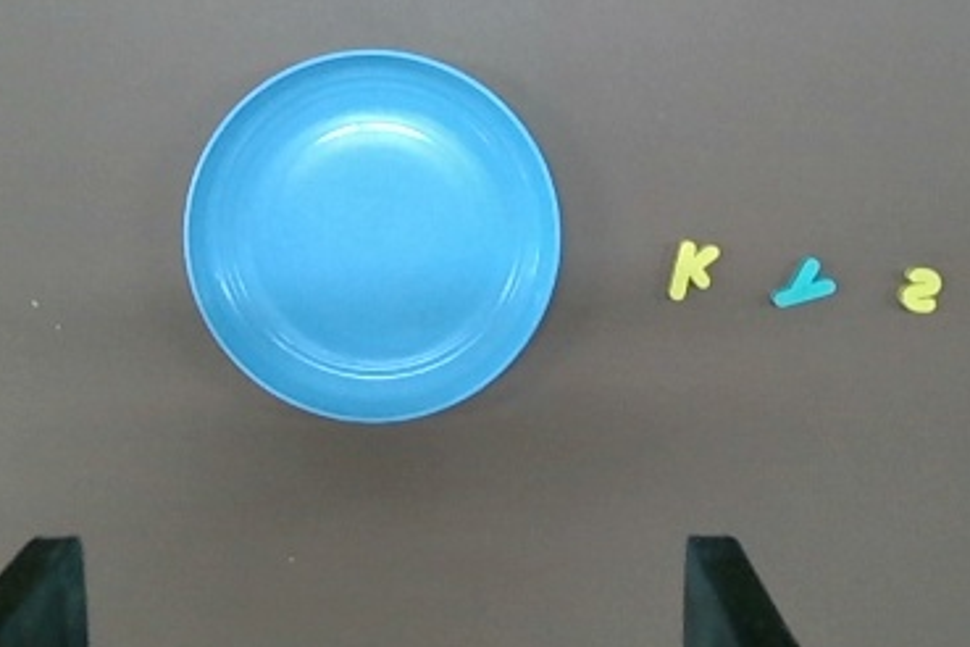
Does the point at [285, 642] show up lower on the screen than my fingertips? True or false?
true
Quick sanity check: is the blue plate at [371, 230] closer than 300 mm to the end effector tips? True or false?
false
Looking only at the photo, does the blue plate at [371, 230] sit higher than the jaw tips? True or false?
true
